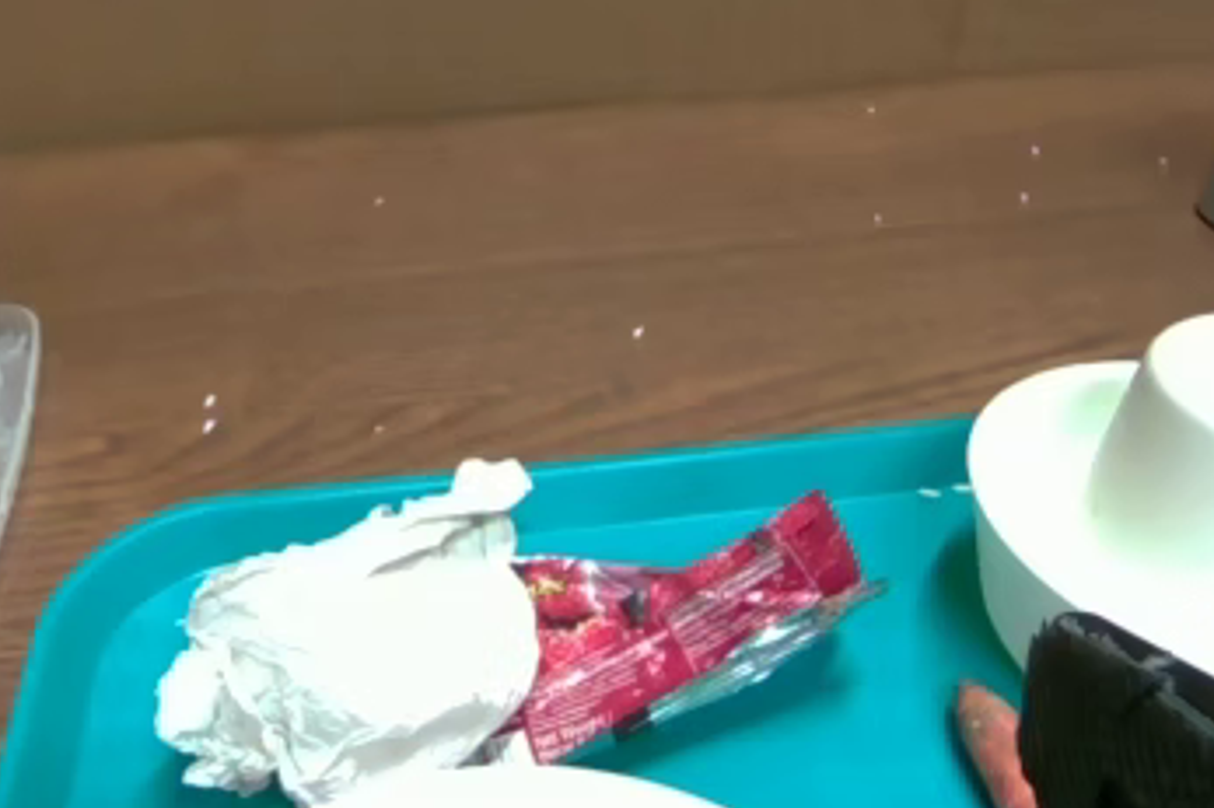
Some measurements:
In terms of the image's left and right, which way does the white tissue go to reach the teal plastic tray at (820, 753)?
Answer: right
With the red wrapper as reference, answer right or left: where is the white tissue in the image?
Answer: left
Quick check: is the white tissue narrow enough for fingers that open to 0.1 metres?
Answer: yep
